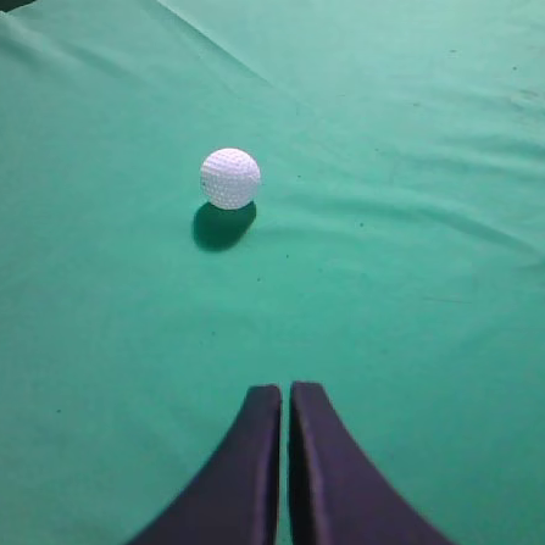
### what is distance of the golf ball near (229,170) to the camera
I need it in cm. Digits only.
37.5

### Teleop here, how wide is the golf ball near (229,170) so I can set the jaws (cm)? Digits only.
3.8

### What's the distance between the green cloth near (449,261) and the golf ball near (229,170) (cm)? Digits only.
14.5

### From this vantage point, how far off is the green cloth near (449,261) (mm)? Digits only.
357

